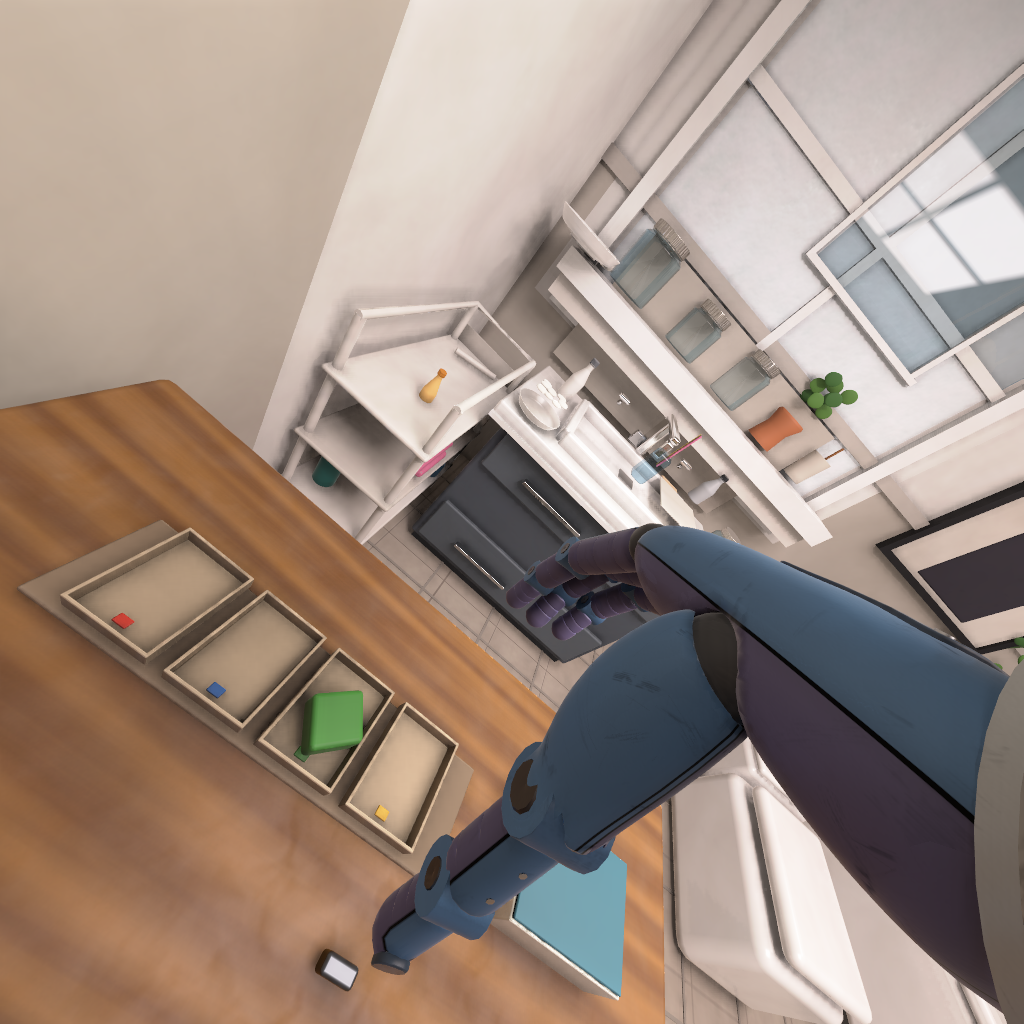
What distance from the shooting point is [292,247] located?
564 mm

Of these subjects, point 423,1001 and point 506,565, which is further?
point 506,565

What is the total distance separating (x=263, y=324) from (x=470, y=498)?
0.805 metres

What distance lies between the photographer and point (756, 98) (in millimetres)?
1136

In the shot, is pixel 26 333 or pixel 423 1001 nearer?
pixel 423 1001

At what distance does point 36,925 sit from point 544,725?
0.435 m

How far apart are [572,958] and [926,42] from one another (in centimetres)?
208.7

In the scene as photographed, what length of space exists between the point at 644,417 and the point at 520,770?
1.753 m

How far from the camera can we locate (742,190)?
1242 millimetres

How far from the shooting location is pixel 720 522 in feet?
6.022

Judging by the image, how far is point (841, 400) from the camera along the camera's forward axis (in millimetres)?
1356

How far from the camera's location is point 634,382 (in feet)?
4.865

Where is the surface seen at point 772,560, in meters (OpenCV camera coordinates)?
(0.062, 0.012, 0.088)

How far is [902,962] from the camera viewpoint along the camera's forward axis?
1389 millimetres

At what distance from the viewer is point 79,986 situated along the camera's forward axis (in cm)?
20.9

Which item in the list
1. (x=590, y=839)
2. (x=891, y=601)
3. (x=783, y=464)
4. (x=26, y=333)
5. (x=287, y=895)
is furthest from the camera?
(x=891, y=601)

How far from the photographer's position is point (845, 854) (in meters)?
0.052

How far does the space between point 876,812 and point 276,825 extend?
399mm

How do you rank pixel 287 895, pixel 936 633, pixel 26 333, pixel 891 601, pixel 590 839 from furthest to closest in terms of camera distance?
pixel 891 601 > pixel 26 333 > pixel 287 895 > pixel 590 839 > pixel 936 633

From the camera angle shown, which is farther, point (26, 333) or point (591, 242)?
point (591, 242)

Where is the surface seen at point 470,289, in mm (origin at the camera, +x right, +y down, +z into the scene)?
(-142, -762, 1265)

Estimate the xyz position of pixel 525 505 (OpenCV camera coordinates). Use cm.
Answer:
(4.6, -2.2, 125.6)

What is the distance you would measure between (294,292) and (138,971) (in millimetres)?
787
